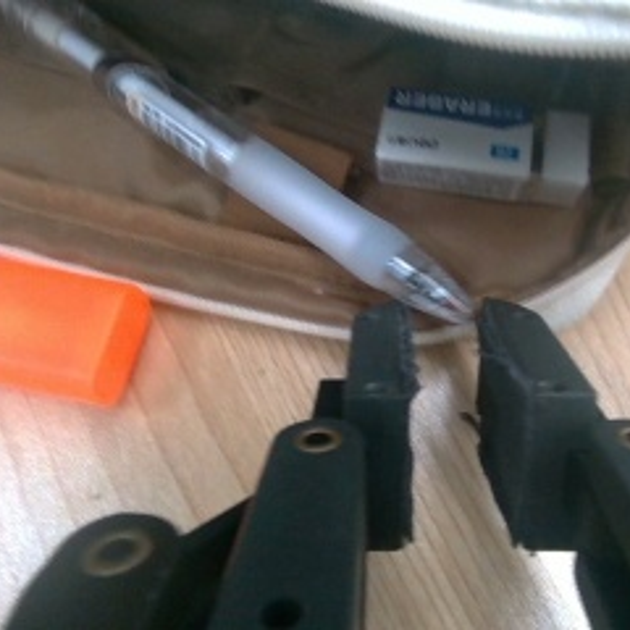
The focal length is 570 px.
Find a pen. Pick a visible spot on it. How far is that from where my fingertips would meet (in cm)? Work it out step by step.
Where the fingertips would meet: at (437, 347), depth ≈ 11.2 cm
Pen: at (363, 242), depth ≈ 9.6 cm
Ahead = object depth − fingertip depth = 9.6 − 11.2 = -1.6 cm
Right of the fingertips ≈ -1.4 cm
Down from the fingertips ≈ -1.8 cm
Straight-line distance = √(ahead² + right² + down²) = √((-1.6)² + (-1.4)² + (-1.8)²) = 2.8 cm
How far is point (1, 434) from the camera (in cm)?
11.6
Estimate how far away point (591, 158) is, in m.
0.12
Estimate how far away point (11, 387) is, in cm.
12.0
